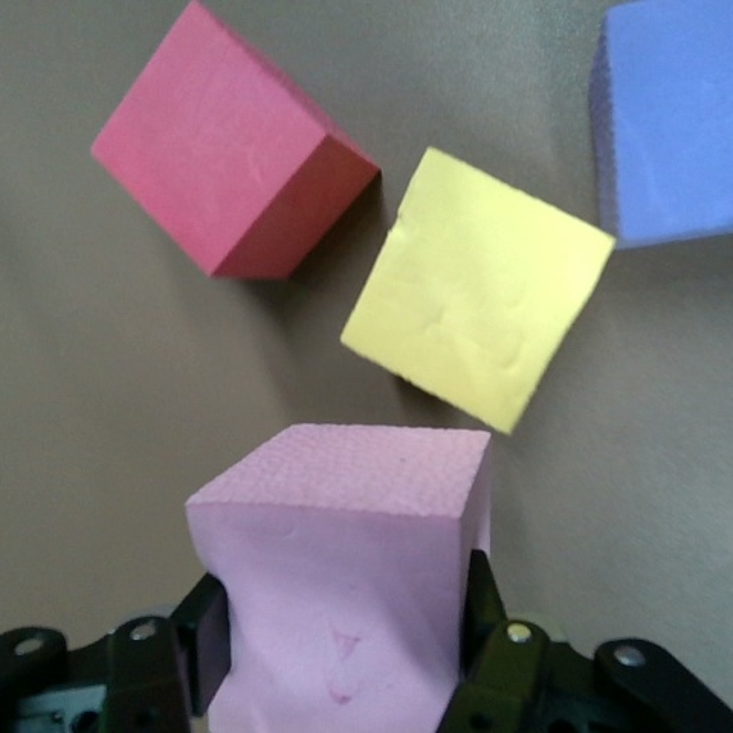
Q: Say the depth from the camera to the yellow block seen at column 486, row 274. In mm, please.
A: 167
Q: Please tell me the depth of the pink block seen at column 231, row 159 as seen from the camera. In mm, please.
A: 179
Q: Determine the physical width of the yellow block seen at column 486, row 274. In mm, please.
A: 57
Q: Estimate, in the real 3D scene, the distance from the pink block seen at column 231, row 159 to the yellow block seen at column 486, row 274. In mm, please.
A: 85
